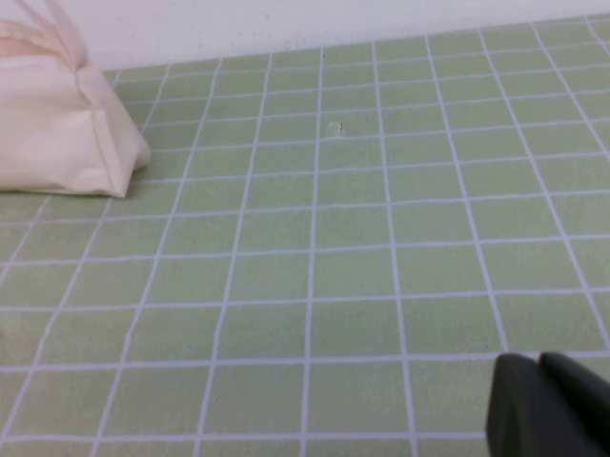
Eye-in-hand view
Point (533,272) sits 32 centimeters from the camera.
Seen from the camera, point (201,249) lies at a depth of 37 centimeters.
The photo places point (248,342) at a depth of 31 centimeters.
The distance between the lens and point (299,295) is 33 centimeters.
